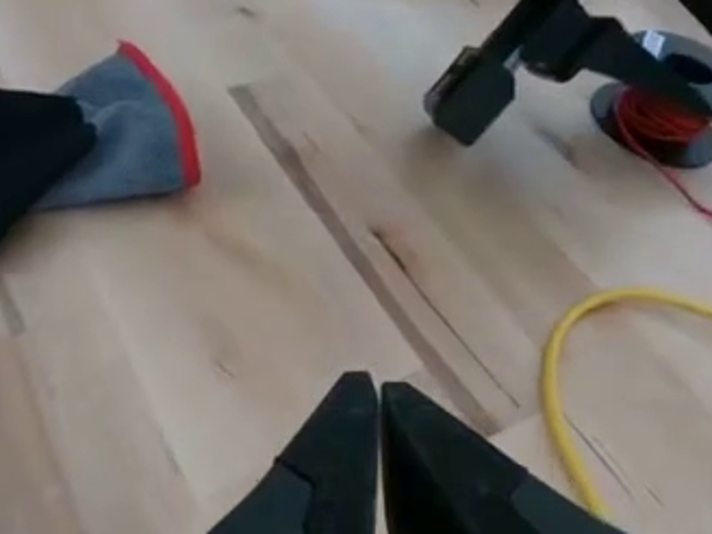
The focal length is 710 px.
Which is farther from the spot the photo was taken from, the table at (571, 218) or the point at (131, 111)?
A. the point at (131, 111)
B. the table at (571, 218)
B
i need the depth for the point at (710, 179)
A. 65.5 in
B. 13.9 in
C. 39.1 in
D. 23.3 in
B
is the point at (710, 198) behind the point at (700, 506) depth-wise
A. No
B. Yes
B
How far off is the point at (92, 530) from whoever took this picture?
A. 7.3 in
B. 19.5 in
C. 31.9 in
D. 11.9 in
A
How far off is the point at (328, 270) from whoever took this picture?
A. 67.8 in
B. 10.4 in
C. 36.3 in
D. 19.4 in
B
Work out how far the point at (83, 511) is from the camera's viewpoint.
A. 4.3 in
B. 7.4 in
B
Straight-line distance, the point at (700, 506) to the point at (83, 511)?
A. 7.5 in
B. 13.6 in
A
